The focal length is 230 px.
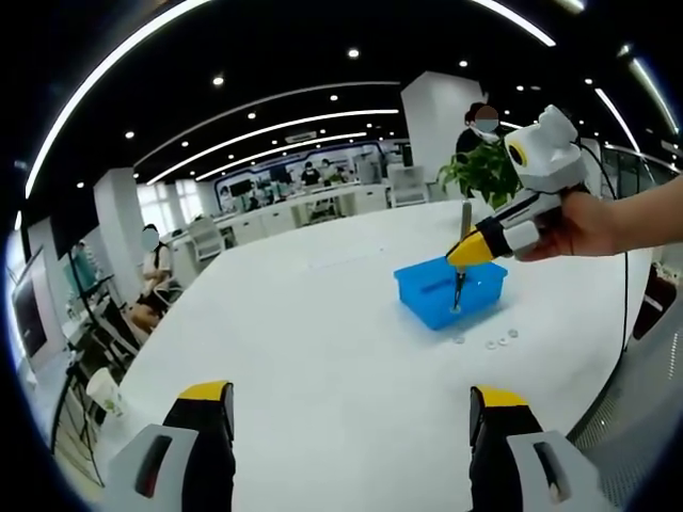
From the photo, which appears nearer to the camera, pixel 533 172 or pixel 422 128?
pixel 533 172

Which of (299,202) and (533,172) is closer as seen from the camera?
(533,172)

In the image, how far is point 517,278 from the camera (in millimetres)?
375

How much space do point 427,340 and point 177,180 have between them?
6.544 m

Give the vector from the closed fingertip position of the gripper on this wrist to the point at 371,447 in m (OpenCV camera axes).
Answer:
(0.013, 0.107, 0.058)

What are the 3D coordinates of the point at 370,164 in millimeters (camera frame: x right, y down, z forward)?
(244, -1679, 3061)

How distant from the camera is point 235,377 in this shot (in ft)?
0.917

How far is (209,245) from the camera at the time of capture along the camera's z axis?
243.4 centimetres

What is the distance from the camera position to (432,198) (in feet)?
9.043

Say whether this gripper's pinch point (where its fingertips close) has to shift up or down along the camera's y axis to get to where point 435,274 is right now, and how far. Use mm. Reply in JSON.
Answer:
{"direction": "up", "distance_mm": 63}

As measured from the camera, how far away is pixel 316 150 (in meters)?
4.749

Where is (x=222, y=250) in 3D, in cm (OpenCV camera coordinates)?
(-167.9, -34.6, 250.4)

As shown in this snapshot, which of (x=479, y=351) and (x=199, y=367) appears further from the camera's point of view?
(x=199, y=367)

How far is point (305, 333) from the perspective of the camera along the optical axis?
1.170ft

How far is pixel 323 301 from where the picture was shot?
1.435 ft

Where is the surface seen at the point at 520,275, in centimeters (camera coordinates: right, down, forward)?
(35.1, -0.3, 38.4)

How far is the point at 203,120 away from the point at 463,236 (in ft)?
13.597

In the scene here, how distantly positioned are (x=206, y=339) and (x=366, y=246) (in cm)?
50.1

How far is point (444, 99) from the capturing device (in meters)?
2.256

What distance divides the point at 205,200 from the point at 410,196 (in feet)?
17.252

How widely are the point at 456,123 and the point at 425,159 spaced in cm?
87.8

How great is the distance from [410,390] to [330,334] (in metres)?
0.159

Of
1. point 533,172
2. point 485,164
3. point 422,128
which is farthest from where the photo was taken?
point 422,128

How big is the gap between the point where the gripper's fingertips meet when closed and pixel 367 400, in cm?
13.8

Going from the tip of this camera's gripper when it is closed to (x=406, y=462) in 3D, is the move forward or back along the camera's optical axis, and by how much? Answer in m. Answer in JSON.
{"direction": "forward", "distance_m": 0.036}

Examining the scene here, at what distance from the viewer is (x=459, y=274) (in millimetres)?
223

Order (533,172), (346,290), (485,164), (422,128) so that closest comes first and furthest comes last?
(533,172)
(346,290)
(485,164)
(422,128)
